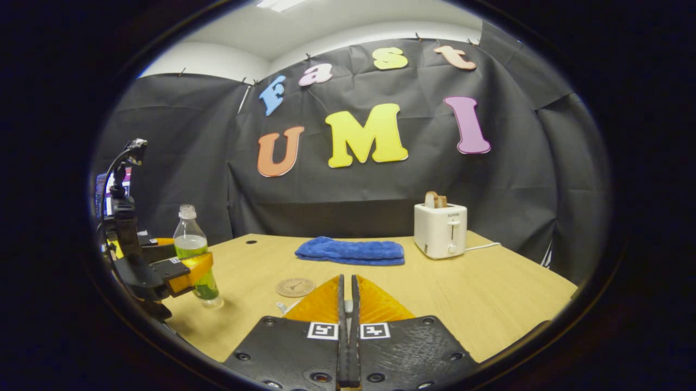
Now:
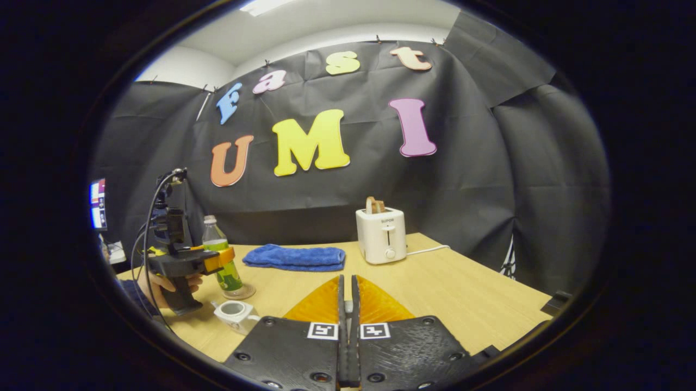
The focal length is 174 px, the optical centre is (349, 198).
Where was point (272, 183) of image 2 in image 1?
[325, 174]
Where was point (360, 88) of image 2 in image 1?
[411, 84]
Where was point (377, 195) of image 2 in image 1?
[436, 190]
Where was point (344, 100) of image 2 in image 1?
[397, 94]
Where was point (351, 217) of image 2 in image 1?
[409, 211]
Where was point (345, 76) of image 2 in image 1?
[395, 72]
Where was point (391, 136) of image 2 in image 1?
[448, 132]
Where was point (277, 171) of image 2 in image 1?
[332, 163]
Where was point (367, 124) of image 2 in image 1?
[423, 120]
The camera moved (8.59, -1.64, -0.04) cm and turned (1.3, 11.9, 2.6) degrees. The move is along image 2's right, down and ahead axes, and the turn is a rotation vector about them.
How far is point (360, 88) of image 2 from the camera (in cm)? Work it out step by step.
In image 1: (411, 84)
Lens distortion: too large to triangulate
Depth by eye ≈ 69.8 cm
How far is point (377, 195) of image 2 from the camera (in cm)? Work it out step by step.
In image 1: (436, 190)
Lens distortion: too large to triangulate
Depth by eye ≈ 67.7 cm
